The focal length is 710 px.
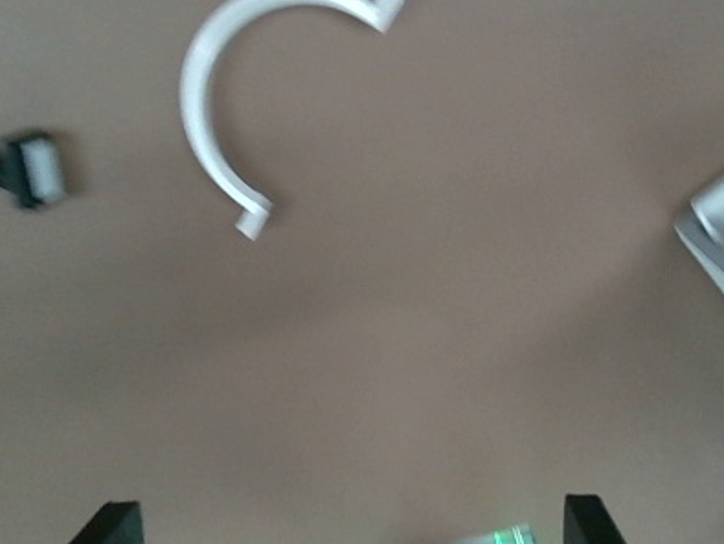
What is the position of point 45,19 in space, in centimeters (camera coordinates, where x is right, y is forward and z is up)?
(-20.9, 47.3, 16.7)

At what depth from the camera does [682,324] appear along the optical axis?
0.557 metres

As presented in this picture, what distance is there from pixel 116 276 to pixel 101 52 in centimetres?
16.5

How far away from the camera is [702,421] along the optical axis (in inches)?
23.38

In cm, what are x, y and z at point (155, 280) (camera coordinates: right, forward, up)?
(-15.5, 54.9, -0.6)

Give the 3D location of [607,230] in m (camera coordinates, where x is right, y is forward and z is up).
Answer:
(0.185, 0.526, 0.031)

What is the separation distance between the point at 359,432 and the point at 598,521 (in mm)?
477

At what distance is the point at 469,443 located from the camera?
605 millimetres

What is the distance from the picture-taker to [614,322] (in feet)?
1.828

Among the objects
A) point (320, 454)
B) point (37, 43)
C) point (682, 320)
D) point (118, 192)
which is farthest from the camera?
point (320, 454)

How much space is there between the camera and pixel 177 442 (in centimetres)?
60.8

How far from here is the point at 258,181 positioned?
51.5 centimetres

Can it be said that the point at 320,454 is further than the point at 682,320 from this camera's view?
Yes

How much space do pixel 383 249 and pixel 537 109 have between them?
151 millimetres

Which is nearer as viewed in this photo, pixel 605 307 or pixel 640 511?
pixel 605 307

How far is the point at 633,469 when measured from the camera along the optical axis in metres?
0.614

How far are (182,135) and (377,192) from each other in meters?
0.143

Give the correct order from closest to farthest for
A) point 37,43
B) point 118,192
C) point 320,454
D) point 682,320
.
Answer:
point 37,43
point 118,192
point 682,320
point 320,454

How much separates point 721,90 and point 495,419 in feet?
1.015

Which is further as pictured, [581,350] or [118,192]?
[581,350]

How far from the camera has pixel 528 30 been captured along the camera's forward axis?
1.540 ft

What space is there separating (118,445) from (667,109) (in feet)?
1.666

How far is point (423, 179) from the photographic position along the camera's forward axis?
20.20 inches
